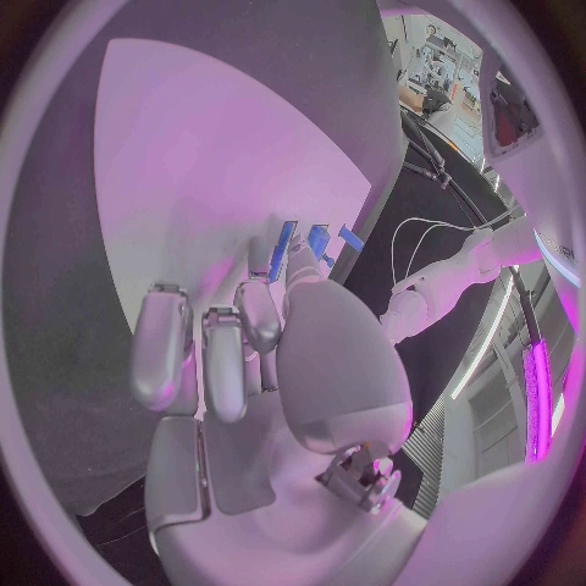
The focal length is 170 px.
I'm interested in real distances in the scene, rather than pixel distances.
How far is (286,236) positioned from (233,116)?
3.37 inches

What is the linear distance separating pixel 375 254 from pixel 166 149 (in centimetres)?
78.6

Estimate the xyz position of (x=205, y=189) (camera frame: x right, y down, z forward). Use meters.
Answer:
(-0.043, -0.043, 0.074)

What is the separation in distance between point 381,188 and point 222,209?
0.47 m

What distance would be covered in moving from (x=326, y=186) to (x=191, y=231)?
0.14m

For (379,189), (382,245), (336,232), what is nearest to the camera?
(336,232)

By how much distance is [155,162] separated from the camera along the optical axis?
0.05m

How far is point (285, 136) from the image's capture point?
0.09 metres

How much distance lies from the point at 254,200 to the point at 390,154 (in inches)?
15.28

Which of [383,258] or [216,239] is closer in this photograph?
[216,239]

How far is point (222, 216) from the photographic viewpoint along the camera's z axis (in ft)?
0.30

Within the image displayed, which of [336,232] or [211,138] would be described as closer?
[211,138]

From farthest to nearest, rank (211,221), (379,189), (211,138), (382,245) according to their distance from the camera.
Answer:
(382,245) > (379,189) > (211,221) > (211,138)

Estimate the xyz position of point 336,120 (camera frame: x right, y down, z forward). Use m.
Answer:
(0.045, -0.127, 0.116)

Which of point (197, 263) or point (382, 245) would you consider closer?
point (197, 263)

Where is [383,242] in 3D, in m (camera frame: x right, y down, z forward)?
(0.434, -0.180, 0.650)

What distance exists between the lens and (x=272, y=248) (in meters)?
0.14

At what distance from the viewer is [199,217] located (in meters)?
0.08

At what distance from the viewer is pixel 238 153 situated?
7.6 cm

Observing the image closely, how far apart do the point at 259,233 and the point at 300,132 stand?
70 mm

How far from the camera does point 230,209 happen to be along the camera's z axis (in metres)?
0.09

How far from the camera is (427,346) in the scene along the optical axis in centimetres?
75.9

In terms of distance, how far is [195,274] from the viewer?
3.85 inches
